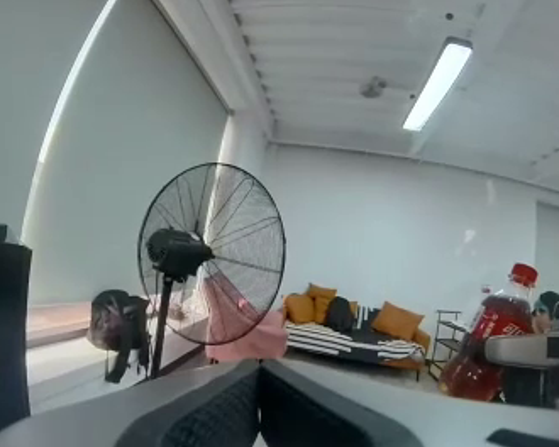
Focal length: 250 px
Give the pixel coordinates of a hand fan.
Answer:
no hand fan visible
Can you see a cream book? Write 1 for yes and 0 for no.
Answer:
0
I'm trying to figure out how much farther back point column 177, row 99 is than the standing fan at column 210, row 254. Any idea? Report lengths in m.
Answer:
around 0.79 m
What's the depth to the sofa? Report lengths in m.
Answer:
around 2.83 m
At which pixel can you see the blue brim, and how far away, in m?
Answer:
blue brim not found
